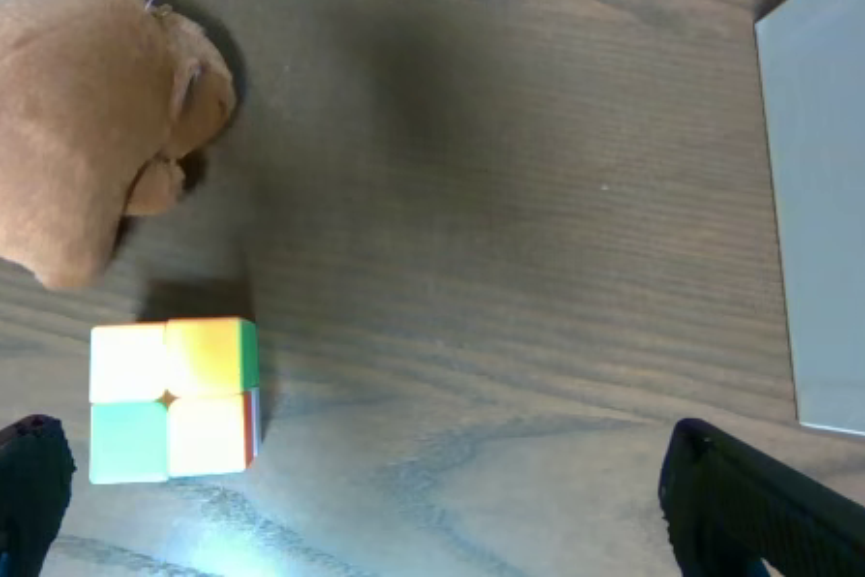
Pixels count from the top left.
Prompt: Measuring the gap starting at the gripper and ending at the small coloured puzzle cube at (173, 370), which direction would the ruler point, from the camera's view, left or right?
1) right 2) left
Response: 2

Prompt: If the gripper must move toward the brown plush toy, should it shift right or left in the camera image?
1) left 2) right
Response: 1

